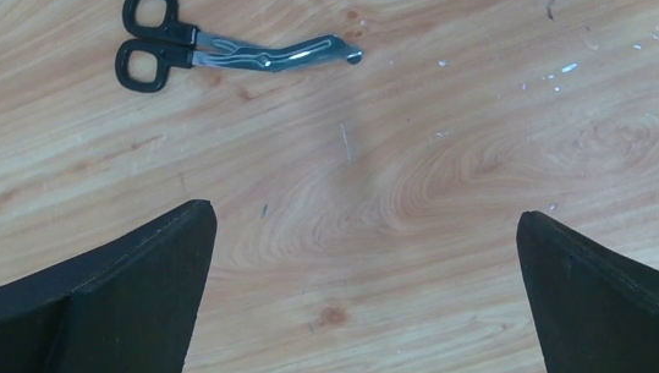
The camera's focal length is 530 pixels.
Operator: What's the distance from my viewpoint to the surface at column 438, row 78? Give it in m. A rough figure will do. Leave out the unit.
Robot: 0.29
Operator: What's the distance from my viewpoint to the surface at column 379, row 148? Give it in m. A rough figure will do. Leave out the unit.
Robot: 0.30
Operator: What's the distance from my viewpoint to the surface at column 108, row 372? Give it in m. A rough figure will do. Leave out the unit.
Robot: 0.10
Operator: What's the distance from my viewpoint to the surface at column 94, row 83? Give it in m. A rough figure will do. Leave out the unit.
Robot: 0.33
Operator: What's the distance from my viewpoint to the surface at column 510, row 339? Give it in m. A rough figure will do. Leave out the unit.
Robot: 0.31
Operator: What's the distance from my viewpoint to the surface at column 163, row 349? Give it in m. A rough figure will do. Leave out the unit.
Robot: 0.12
